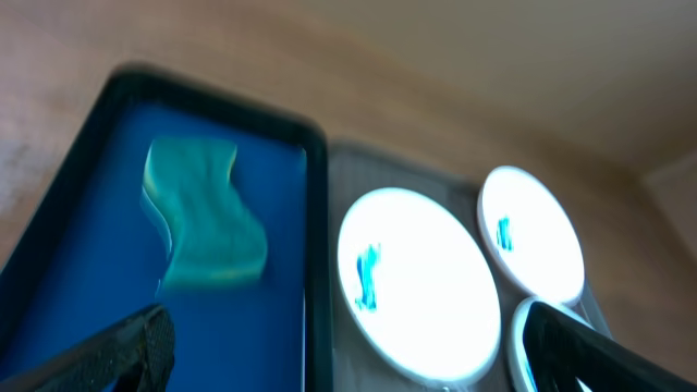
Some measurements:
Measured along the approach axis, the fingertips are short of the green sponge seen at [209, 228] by 14.3 cm.
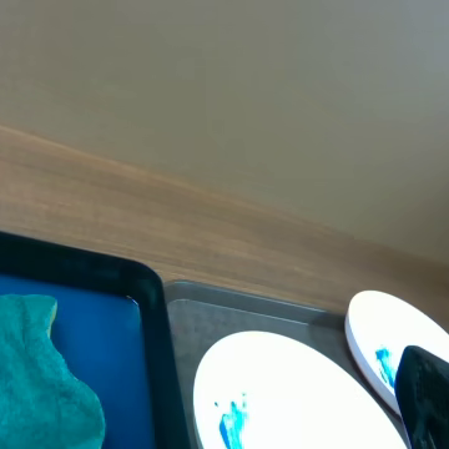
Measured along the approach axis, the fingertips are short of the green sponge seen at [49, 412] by 8.1 cm.
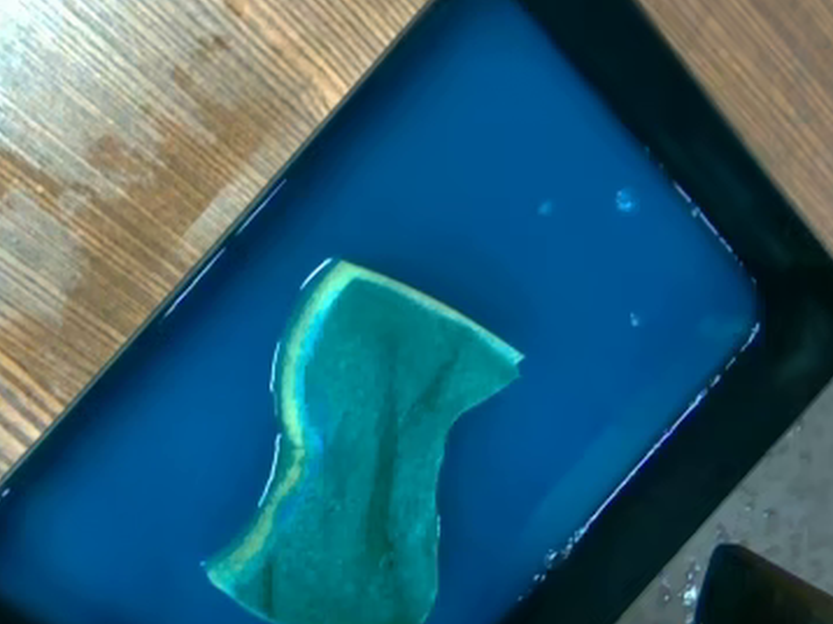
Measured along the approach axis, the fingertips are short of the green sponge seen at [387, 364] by 12.8 cm.
